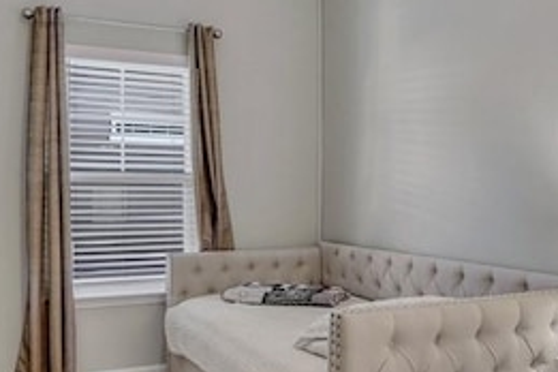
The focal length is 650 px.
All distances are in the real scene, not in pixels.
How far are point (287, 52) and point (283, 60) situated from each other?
2.9 inches

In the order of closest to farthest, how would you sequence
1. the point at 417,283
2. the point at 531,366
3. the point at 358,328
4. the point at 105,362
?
1. the point at 358,328
2. the point at 531,366
3. the point at 417,283
4. the point at 105,362

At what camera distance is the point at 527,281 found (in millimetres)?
2759

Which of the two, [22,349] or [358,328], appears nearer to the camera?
[358,328]

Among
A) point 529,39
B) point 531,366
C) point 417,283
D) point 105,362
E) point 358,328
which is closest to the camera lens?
point 358,328

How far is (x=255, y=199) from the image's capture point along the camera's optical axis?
4.55 m

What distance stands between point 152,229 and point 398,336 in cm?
260

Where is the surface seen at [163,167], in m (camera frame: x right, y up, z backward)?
(-0.77, 0.12, -4.37)

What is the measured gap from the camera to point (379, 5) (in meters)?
4.07

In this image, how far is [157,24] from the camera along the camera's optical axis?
4.27 meters

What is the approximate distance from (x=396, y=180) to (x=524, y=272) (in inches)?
46.7

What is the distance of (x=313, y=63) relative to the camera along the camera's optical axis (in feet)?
15.6

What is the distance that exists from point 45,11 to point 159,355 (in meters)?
2.27

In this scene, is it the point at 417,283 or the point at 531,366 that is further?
the point at 417,283

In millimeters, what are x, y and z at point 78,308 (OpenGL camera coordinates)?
(-1246, -767, -4053)

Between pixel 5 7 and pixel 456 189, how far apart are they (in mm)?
2830

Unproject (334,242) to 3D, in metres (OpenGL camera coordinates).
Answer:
(0.39, -0.40, -4.54)

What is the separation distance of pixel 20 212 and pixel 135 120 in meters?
0.92

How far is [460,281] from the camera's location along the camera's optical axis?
10.4 ft

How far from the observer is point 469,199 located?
3.28 metres

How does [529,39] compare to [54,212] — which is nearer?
[529,39]

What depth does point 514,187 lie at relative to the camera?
9.81ft

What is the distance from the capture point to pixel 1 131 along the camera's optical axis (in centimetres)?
393
